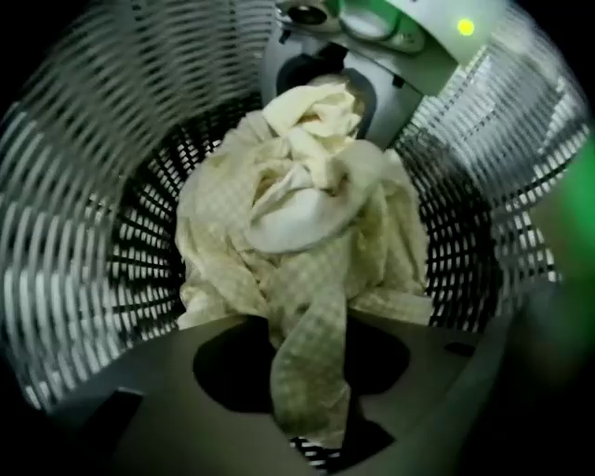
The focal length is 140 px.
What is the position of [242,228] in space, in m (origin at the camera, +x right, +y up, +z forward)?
(-0.042, 0.008, 0.099)

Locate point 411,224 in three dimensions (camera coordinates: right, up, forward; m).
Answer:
(0.091, 0.012, 0.095)

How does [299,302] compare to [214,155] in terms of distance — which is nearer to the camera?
[299,302]

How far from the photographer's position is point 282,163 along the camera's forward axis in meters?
0.101

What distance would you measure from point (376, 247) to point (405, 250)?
30 mm

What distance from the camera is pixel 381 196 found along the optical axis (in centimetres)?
9.3

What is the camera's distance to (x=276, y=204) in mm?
95

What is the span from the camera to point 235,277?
91 mm

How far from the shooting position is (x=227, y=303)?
83 mm

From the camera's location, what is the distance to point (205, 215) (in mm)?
104

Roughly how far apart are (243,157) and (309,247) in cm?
9.6

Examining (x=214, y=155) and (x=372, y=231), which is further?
(x=214, y=155)

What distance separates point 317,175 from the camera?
0.319 feet

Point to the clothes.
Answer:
(308,363)

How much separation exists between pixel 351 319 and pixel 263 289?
60 mm

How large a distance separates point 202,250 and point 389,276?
14.7 centimetres

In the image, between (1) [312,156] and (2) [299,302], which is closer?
(2) [299,302]

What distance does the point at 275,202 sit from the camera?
9.5 centimetres
